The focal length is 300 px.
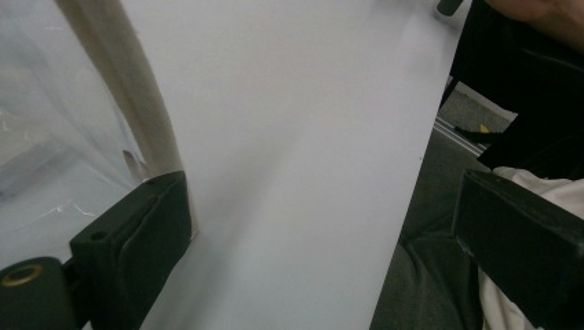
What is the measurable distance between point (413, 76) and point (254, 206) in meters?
0.227

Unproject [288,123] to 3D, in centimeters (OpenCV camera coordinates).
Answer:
(-0.3, -3.2, 22.4)

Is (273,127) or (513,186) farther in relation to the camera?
(273,127)

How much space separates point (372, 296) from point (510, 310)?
0.190 m

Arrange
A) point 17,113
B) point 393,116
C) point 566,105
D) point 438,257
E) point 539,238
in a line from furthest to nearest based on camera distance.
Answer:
1. point 566,105
2. point 438,257
3. point 393,116
4. point 17,113
5. point 539,238

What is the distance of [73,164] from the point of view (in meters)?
0.161

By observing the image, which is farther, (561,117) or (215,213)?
(561,117)

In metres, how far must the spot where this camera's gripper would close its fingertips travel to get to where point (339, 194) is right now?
0.097

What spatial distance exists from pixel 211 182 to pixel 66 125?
8.7cm

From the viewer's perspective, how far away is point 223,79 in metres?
0.224

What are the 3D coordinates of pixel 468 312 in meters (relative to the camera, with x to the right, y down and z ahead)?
(0.193, 0.162, 0.324)

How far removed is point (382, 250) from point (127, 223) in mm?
168

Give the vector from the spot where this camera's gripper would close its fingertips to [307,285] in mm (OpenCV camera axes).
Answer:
(-1, 61, 57)

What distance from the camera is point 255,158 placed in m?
0.199

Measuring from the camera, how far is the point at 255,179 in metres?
0.192

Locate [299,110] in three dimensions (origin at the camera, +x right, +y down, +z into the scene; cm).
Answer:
(0.6, -4.3, 23.3)

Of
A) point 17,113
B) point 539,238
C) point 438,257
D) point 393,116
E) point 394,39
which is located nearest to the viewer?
point 539,238

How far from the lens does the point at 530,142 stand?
19.81 inches

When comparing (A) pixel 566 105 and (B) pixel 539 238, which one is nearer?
(B) pixel 539 238

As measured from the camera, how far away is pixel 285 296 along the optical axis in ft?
0.537

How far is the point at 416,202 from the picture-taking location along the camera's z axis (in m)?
0.402

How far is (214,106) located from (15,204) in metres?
0.119

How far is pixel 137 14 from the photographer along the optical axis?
227 mm

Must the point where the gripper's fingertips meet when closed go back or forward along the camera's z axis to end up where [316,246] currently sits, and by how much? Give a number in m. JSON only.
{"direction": "forward", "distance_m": 0.070}

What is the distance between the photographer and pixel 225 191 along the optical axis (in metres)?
0.181

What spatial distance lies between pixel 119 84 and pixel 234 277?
0.123m

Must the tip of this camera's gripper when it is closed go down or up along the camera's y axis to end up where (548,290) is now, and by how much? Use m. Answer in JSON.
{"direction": "down", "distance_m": 0.019}
